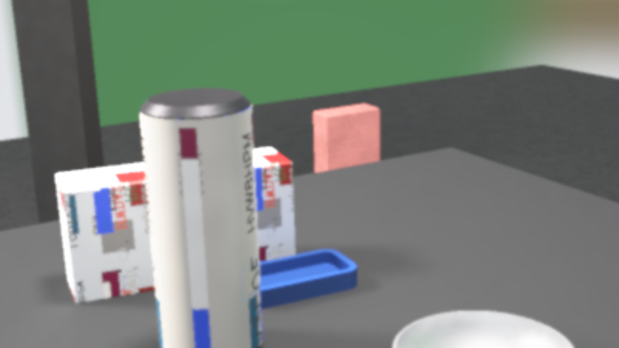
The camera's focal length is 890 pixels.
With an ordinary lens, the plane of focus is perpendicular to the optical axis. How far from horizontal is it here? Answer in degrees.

74

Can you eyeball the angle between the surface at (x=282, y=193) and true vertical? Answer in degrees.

0

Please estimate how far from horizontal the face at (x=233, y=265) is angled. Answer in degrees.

90

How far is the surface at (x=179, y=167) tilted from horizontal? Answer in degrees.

90

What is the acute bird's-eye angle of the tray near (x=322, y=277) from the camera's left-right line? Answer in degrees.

25

